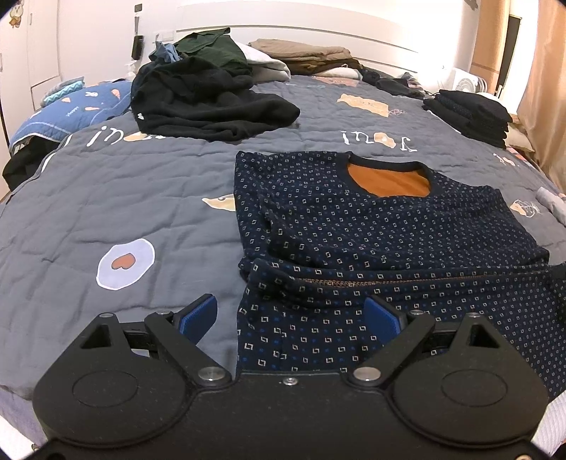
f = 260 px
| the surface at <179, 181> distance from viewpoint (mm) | 344 |
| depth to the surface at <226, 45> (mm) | 800 |
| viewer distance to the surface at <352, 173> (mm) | 391 |
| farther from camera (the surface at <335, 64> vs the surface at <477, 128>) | surface at <335, 64> |
